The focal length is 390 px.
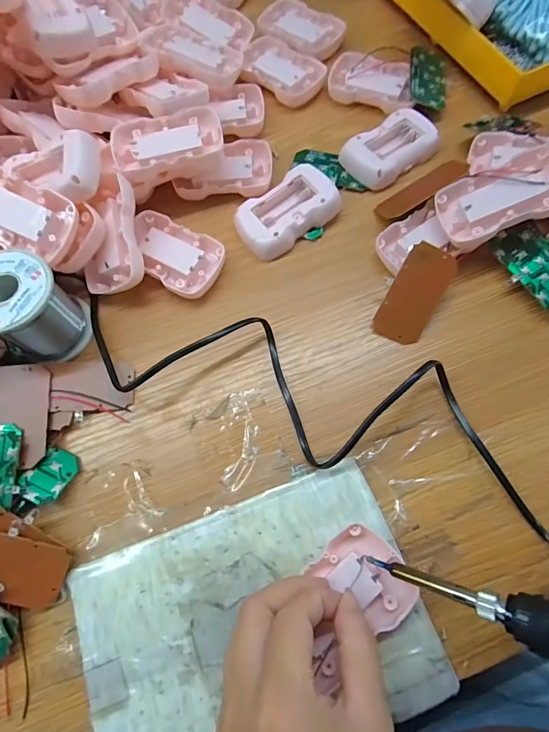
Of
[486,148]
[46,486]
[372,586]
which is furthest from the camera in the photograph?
[486,148]

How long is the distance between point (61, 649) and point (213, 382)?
0.621 feet

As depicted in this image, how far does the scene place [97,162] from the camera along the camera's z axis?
29.4 cm

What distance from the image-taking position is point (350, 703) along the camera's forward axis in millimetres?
170

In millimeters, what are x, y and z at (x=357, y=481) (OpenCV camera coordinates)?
(55, 78, 263)

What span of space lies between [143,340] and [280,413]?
4.90 inches

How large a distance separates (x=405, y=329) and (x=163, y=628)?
0.259m

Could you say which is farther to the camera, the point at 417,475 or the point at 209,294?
the point at 209,294

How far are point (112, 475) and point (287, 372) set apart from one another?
0.145 meters

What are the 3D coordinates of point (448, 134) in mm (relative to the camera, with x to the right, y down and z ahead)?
(164, -218, 370)

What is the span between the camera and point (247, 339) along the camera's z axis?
12.00 inches

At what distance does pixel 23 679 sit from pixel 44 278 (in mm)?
249

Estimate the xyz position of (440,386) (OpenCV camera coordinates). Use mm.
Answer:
(121, 15, 287)

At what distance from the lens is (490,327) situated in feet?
0.988

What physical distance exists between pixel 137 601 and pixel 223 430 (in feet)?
0.385

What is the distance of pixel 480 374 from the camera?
0.292 metres

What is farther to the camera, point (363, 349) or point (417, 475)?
point (363, 349)

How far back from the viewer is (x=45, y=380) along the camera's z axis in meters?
0.288

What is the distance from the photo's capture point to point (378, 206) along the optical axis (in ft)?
1.134

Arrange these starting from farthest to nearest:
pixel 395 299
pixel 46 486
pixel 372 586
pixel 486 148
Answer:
pixel 486 148 → pixel 395 299 → pixel 46 486 → pixel 372 586

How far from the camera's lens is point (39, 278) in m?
0.261

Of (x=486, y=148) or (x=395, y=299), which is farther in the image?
(x=486, y=148)

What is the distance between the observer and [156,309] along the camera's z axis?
32.4 cm
